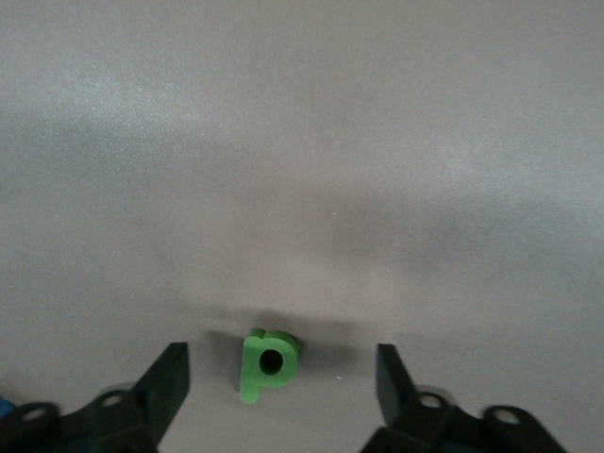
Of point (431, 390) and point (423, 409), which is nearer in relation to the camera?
point (423, 409)

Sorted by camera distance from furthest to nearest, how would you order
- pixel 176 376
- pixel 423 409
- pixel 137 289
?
1. pixel 137 289
2. pixel 176 376
3. pixel 423 409

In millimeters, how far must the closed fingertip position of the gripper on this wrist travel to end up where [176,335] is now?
50

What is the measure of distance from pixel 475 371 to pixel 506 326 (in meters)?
0.03

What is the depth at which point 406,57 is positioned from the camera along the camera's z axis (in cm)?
14.3

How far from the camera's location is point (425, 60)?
143 mm

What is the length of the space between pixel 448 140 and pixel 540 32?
0.173 feet

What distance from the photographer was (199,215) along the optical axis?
15.5 centimetres

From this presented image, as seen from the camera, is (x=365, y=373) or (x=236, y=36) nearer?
(x=236, y=36)

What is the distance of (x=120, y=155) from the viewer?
0.15m

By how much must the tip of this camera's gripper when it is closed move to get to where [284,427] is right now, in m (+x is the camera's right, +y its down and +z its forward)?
(0.001, 0.031, 0.007)

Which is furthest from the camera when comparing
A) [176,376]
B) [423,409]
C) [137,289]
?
[137,289]

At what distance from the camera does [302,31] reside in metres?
0.14

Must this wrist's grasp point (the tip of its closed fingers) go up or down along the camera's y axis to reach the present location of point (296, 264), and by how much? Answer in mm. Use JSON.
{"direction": "up", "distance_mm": 48}

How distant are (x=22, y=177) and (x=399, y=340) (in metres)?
0.18

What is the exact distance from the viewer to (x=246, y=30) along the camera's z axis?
0.467 feet

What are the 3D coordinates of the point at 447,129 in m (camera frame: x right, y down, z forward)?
(0.058, -0.041, 0.148)

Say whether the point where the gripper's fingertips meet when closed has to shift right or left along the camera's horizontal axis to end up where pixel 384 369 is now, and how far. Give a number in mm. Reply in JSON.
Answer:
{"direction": "right", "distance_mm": 40}

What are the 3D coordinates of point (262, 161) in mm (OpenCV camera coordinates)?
(-17, -28, 151)

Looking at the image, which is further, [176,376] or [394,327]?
[394,327]

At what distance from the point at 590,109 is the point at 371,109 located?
8.8 centimetres

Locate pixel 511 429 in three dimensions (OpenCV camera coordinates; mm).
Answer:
(54, 52, 94)

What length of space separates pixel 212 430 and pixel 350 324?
0.275ft

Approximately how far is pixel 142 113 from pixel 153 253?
0.191 ft

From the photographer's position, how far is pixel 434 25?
0.14 meters

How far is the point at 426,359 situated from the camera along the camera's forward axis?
0.17m

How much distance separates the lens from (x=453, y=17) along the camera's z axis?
0.14 m
